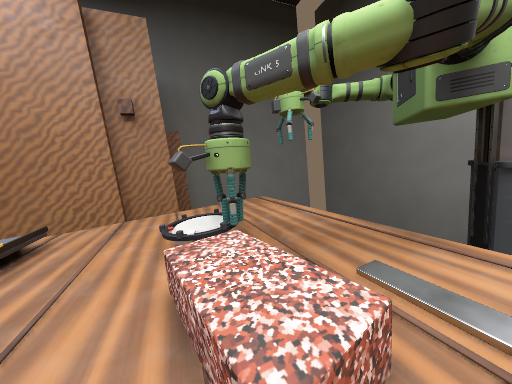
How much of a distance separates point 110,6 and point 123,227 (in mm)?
1822

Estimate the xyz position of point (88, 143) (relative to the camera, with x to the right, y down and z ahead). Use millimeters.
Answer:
(-896, -259, 1037)

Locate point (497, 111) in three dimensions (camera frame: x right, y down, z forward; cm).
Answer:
(62.4, -20.8, 50.1)

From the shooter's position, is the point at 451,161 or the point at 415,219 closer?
the point at 451,161

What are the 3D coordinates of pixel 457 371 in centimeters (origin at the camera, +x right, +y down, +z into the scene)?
(14.4, 12.8, 13.8)

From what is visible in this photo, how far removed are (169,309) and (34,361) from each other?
0.12 metres

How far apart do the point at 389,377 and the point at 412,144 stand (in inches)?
73.38

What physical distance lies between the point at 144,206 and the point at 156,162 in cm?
28.6

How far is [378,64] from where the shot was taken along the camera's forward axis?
0.761 ft

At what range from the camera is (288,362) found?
0.10 m

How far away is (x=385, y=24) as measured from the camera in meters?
0.20

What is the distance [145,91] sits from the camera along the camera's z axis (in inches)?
45.86

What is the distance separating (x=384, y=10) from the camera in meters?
0.20

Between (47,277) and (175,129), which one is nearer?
(47,277)

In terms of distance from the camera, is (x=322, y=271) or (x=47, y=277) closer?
(x=322, y=271)

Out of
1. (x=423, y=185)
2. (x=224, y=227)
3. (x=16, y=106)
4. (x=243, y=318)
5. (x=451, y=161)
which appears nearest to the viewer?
(x=243, y=318)

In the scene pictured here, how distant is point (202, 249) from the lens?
242mm

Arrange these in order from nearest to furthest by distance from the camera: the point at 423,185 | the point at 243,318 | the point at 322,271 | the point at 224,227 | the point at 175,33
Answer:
the point at 243,318
the point at 322,271
the point at 224,227
the point at 423,185
the point at 175,33

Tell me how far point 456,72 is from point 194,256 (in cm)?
66.6

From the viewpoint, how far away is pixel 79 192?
104.0 centimetres

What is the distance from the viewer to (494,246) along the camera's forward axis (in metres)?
0.53

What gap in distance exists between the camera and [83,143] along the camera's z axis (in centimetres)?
102.9

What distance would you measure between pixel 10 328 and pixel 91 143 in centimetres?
108.9
